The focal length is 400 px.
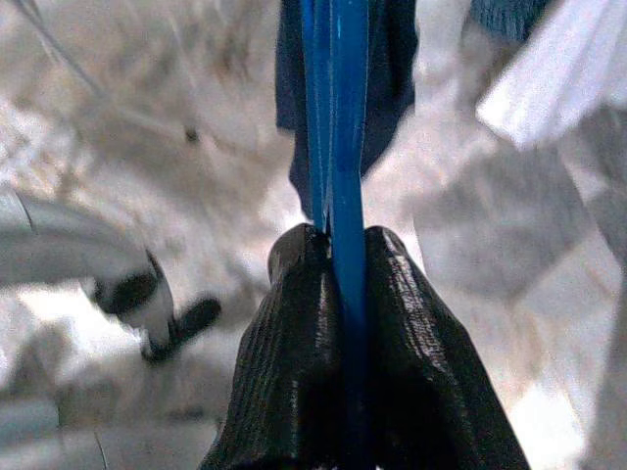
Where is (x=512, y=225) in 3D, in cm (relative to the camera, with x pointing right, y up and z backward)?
(46.6, 1.3, -92.5)

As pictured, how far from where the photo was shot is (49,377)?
0.807 meters

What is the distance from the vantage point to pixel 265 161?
38.78 inches

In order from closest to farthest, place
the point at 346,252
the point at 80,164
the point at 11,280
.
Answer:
the point at 346,252
the point at 11,280
the point at 80,164

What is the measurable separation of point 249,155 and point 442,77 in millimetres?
587

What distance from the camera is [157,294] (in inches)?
21.90

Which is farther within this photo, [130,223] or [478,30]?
[478,30]

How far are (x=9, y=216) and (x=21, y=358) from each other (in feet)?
2.061

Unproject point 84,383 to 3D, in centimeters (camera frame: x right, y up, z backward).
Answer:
(-46.8, -31.0, -79.8)

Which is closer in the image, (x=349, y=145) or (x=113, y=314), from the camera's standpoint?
(x=349, y=145)

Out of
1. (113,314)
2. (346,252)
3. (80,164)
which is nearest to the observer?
(346,252)

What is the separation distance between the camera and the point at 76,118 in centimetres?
105.6

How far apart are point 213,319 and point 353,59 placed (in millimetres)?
805

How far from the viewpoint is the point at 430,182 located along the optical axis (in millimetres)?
965

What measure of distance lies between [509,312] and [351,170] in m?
0.898

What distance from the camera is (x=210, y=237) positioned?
0.910 metres

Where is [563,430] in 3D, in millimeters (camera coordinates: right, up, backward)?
(479, -383, -756)

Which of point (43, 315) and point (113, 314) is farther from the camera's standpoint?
point (43, 315)

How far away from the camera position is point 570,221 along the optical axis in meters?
0.932

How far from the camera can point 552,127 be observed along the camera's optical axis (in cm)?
92.7

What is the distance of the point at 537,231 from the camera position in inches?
36.27

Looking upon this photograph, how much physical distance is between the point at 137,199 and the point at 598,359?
1079mm

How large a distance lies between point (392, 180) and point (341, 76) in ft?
3.007
